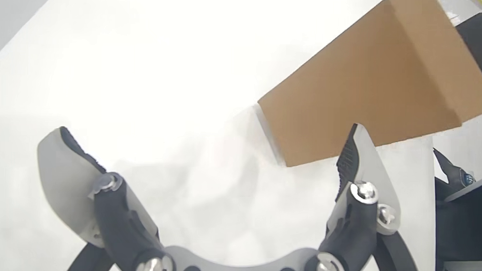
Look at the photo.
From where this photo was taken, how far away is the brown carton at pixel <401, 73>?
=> 0.131 m, roughly.
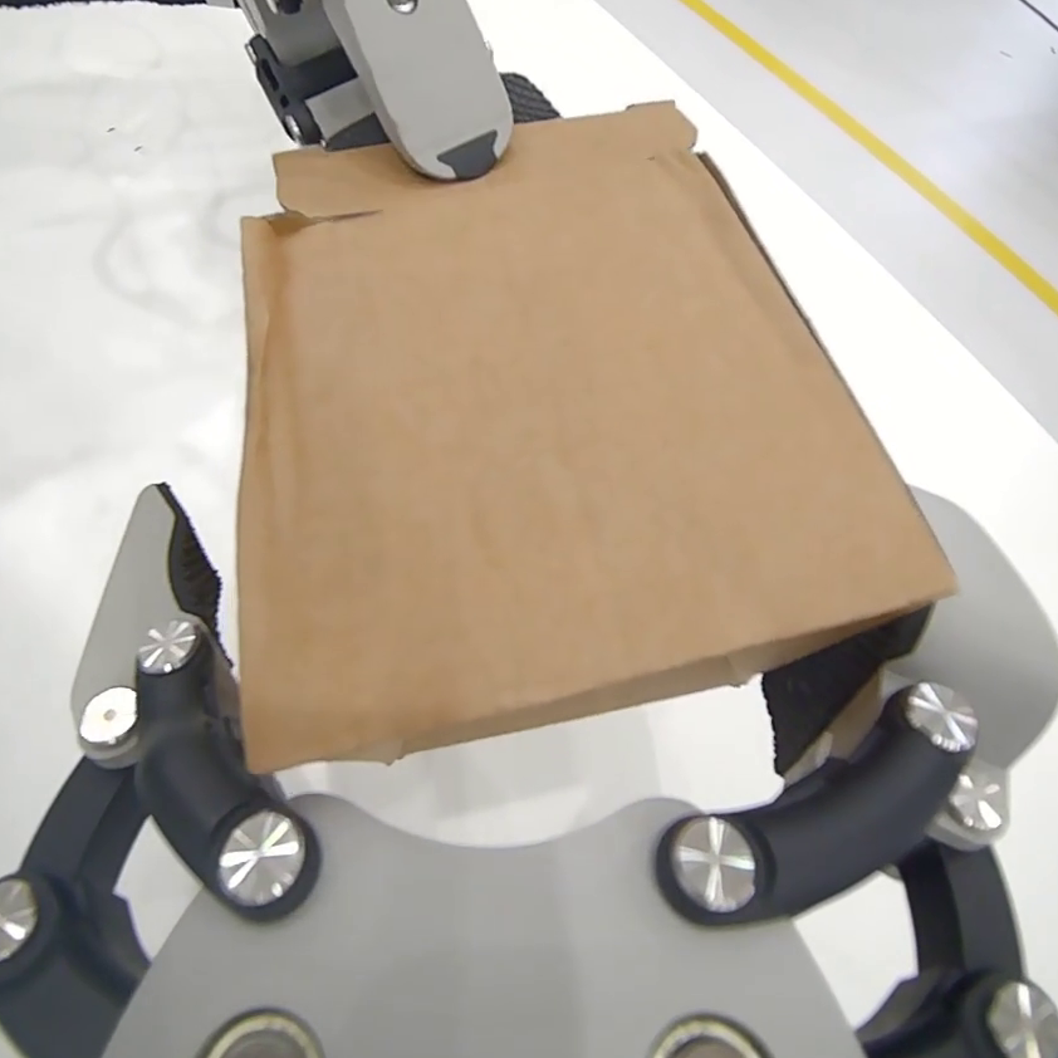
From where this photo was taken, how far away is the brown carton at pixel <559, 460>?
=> 0.077 m, roughly.
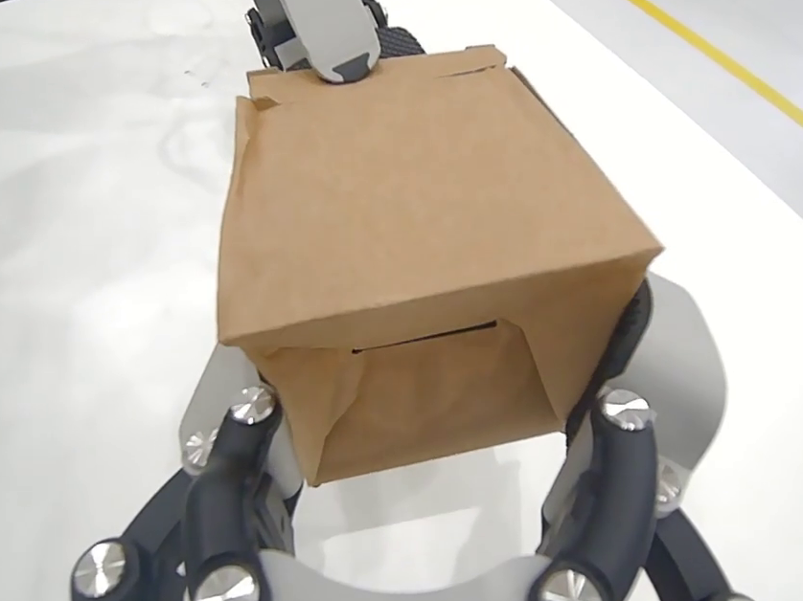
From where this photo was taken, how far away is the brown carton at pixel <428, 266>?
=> 0.083 m, roughly.
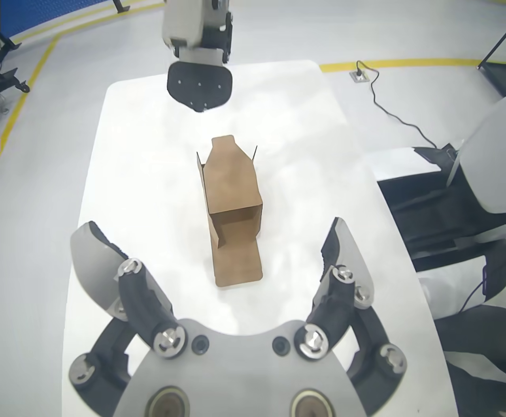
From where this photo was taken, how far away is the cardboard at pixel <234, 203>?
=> 0.275 m, roughly.
